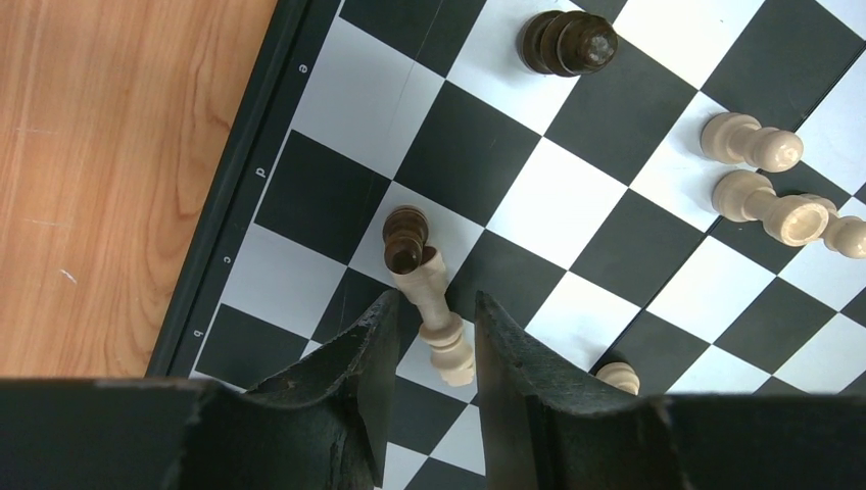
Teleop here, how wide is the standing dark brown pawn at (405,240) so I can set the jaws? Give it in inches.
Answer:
Around 0.5 inches across.
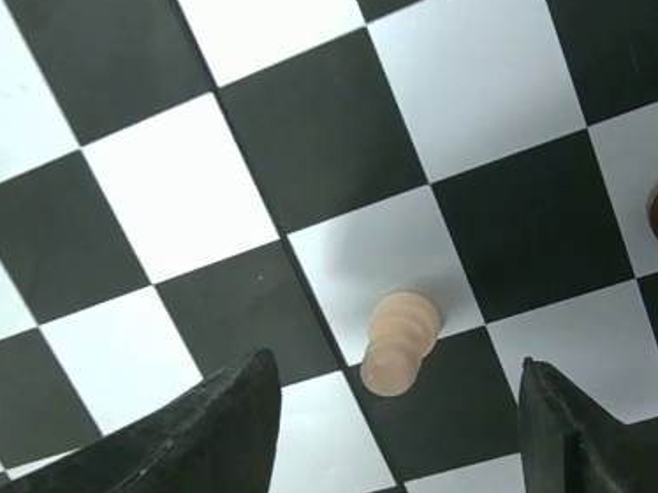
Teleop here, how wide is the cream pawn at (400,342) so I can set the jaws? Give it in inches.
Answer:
Around 0.6 inches across.
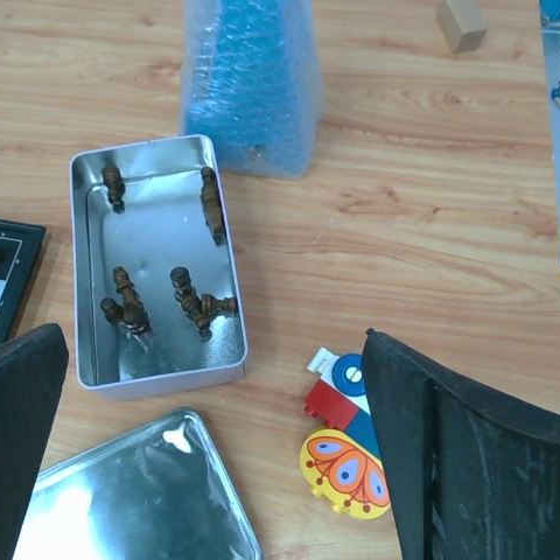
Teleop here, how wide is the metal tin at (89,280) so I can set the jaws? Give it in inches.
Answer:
Around 4.9 inches across.
